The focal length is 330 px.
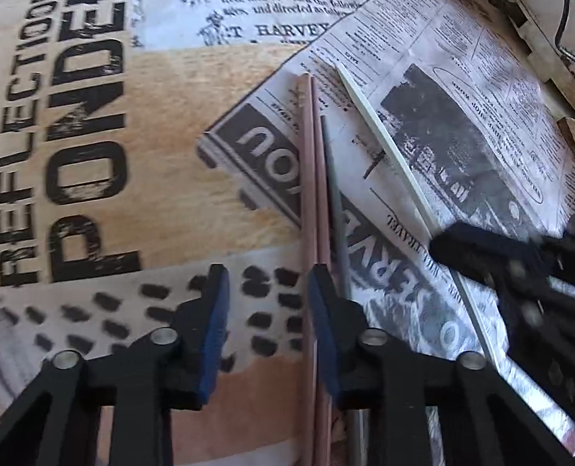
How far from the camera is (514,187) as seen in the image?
0.197 m

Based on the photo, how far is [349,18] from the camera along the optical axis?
0.612 feet

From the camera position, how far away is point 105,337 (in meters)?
0.114

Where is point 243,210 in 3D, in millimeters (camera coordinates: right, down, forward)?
(-19, -9, 140)

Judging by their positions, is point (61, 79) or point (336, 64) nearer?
point (61, 79)

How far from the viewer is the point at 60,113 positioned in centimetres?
12.4

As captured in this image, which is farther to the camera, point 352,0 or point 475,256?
point 352,0

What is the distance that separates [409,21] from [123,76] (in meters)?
0.211

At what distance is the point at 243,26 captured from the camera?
0.163 metres

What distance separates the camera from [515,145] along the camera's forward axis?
20.7cm

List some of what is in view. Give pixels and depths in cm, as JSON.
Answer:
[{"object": "grey chopstick", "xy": [337, 200], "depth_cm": 15.2}, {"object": "newsprint-pattern tablecloth", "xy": [184, 125], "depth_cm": 14.0}]

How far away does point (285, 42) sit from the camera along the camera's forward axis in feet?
0.548

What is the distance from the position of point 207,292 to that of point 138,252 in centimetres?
4.2

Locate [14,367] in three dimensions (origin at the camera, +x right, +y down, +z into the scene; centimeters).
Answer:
(-11.4, 6.3, 9.7)

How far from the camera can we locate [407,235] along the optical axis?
6.31 inches

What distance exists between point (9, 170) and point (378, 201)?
7.09 inches

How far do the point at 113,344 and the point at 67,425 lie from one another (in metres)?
0.069

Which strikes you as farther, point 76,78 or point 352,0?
point 352,0
